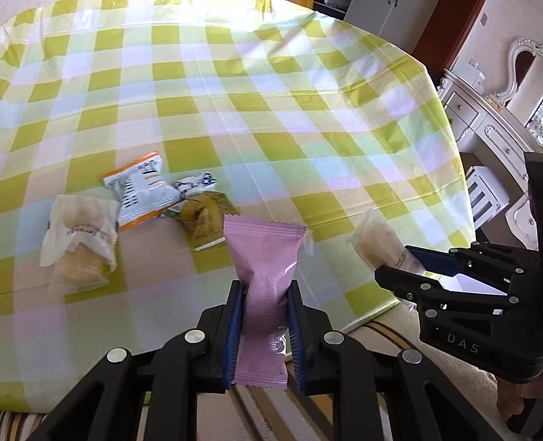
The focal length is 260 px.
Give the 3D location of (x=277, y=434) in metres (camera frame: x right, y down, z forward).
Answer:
(0.004, 0.119, 0.106)

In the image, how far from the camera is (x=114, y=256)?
0.518ft

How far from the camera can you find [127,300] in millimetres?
160

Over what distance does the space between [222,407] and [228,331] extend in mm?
91

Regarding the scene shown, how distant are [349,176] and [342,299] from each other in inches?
6.75

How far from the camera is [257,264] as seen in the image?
0.356 feet

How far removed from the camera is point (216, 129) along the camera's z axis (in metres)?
0.302

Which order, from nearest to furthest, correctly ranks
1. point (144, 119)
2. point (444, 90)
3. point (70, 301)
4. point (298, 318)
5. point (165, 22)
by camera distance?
point (298, 318)
point (70, 301)
point (144, 119)
point (165, 22)
point (444, 90)

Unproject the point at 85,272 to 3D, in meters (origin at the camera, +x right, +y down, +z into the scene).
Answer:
(-0.131, 0.036, 0.143)

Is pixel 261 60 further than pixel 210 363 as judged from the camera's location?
Yes

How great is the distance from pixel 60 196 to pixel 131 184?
0.062 m

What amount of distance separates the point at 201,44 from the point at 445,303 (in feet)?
1.765

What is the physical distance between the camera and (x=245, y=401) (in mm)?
131

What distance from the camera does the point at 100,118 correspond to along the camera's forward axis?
264mm

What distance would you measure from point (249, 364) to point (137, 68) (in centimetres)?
45.6

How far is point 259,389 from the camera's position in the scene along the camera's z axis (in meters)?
0.142

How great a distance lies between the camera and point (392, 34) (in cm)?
141.8

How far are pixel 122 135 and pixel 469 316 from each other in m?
0.357

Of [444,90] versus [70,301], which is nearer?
[70,301]

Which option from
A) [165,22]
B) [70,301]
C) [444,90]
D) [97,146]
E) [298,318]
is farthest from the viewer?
[444,90]

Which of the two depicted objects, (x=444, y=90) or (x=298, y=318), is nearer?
(x=298, y=318)

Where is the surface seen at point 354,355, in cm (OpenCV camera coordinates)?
(2.5, 4.1, 6.7)

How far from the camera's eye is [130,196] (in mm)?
183
